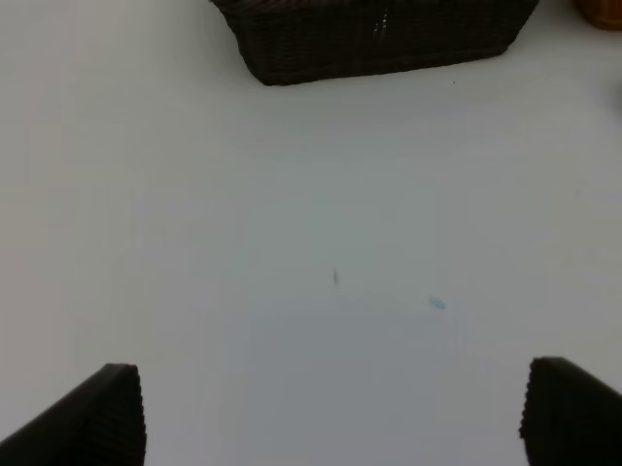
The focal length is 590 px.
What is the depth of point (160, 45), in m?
0.565
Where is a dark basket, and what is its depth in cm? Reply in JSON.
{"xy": [293, 41], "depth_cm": 48.1}
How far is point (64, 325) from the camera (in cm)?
39.3
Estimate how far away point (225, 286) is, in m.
0.410
